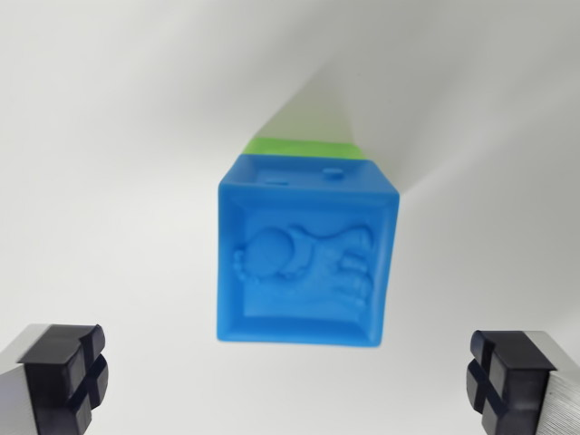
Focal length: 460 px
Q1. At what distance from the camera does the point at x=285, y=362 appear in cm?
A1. 27.7 cm.

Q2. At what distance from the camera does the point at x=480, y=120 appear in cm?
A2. 23.1 cm.

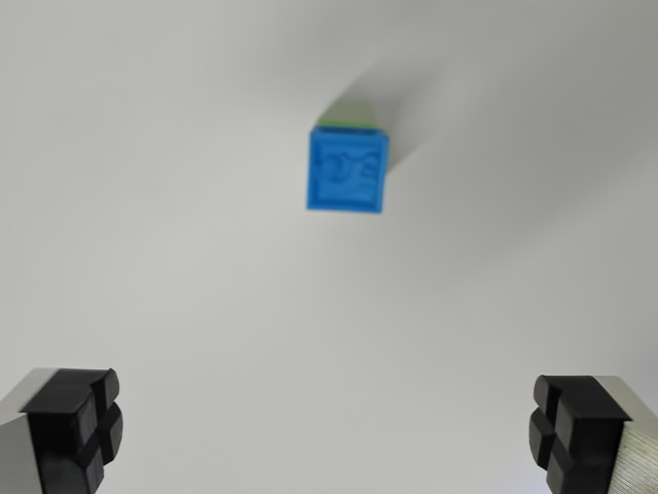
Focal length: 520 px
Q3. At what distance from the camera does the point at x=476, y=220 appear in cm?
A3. 47.5 cm.

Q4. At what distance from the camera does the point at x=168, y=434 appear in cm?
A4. 55.3 cm.

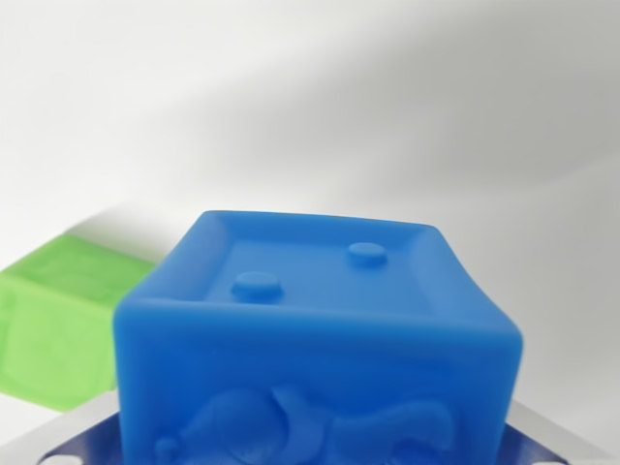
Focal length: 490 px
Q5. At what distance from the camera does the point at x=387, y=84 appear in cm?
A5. 21.9 cm.

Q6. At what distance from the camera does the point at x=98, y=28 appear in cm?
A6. 21.4 cm.

